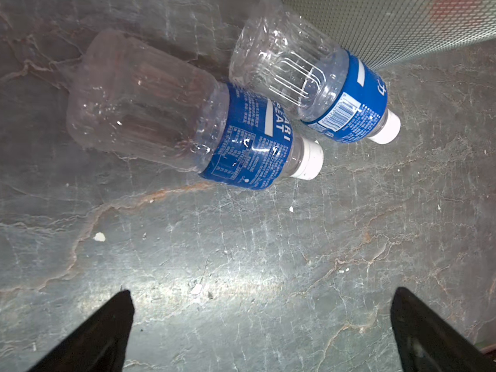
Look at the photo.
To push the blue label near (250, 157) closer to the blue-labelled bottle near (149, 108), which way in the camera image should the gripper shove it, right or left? left
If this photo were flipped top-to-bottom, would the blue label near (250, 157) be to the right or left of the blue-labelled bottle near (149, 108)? right
